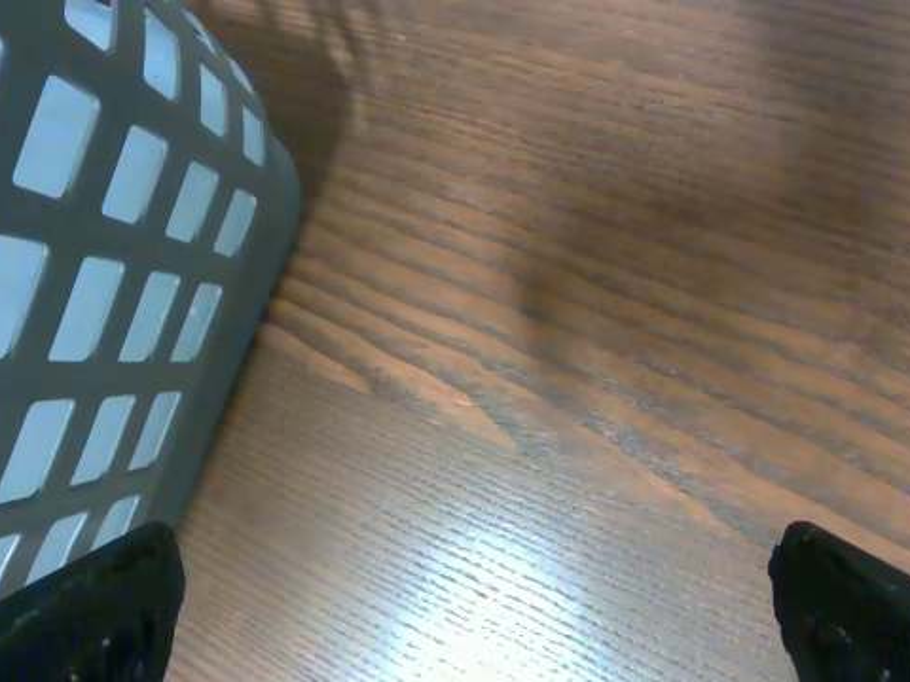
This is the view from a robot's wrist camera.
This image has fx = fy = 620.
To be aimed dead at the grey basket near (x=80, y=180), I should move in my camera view up.
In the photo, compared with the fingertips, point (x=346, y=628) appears lower.
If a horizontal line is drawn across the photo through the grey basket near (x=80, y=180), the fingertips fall below it.
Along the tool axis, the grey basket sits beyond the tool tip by 6.0 cm.
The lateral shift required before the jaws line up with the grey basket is 8.2 cm to the left.
